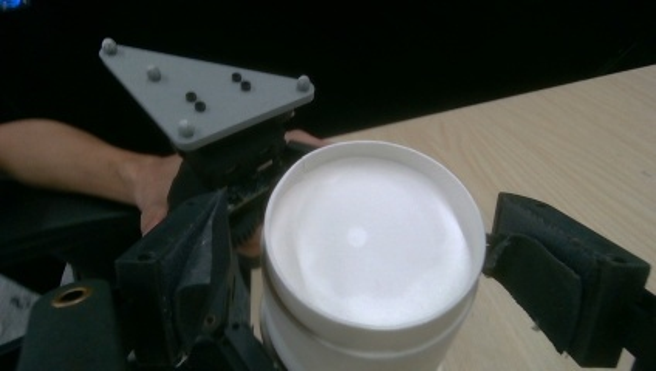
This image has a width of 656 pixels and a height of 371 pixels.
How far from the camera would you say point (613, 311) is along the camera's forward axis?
0.210ft

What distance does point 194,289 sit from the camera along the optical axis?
0.07 m

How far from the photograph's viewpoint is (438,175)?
11.2cm

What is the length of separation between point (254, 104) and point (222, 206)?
6.6cm

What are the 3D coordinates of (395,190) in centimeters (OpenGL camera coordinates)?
(2.2, -0.2, -11.2)

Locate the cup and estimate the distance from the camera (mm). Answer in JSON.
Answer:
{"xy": [372, 248], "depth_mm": 101}

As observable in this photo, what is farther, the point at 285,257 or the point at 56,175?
the point at 56,175

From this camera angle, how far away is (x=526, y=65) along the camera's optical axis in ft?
2.36

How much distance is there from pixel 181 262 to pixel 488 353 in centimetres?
23.5

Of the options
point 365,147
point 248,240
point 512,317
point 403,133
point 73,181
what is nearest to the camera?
point 365,147

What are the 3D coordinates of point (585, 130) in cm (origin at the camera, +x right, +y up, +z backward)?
(29.4, 6.2, -38.1)

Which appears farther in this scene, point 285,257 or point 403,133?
point 403,133

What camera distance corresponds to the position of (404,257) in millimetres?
100

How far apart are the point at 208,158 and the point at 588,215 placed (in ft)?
1.06

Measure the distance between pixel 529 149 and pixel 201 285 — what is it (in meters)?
0.40

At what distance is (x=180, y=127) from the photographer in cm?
12.8

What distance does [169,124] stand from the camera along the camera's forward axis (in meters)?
0.13

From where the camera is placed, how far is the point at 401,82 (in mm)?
689
